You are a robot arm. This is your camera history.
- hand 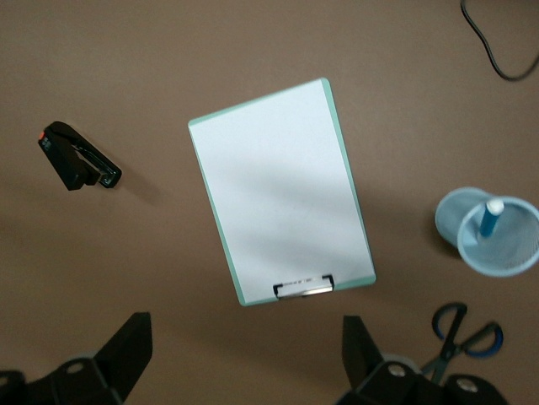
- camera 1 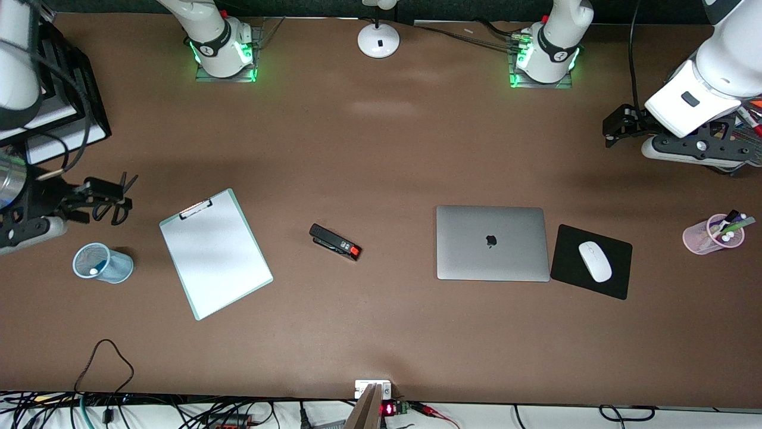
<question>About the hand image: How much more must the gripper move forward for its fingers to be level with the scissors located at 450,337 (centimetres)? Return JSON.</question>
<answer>{"answer_cm": 29.3}</answer>
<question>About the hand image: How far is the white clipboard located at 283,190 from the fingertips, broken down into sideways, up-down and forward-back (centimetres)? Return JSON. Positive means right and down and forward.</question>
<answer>{"right_cm": 3.2, "down_cm": -4.2, "forward_cm": 33.7}</answer>
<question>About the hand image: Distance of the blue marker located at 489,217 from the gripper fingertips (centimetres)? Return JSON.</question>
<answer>{"answer_cm": 31.9}</answer>
